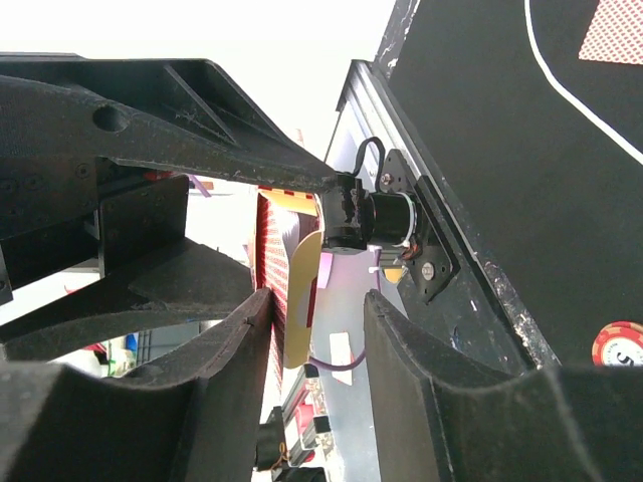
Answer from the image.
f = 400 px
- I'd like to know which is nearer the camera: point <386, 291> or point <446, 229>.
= point <446, 229>
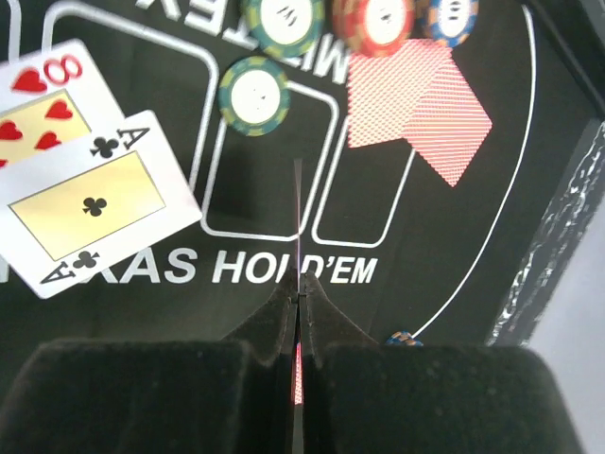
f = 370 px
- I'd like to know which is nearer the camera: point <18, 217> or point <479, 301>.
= point <18, 217>
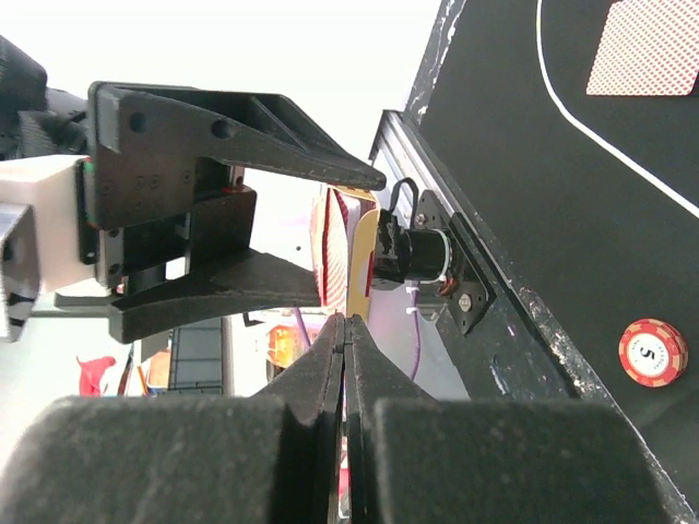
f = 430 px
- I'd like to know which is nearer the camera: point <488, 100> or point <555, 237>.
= point <555, 237>
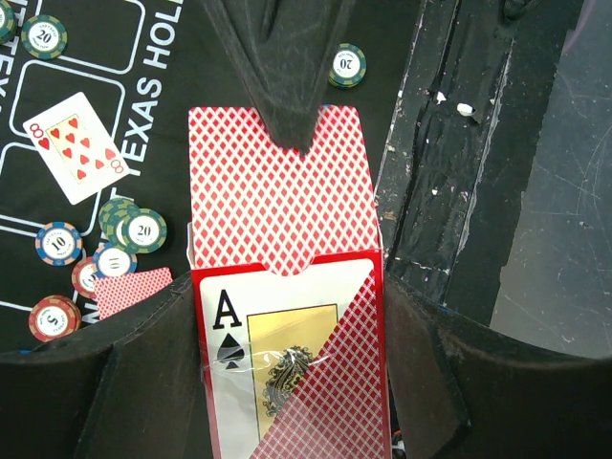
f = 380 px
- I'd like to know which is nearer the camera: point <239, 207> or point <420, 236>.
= point <239, 207>
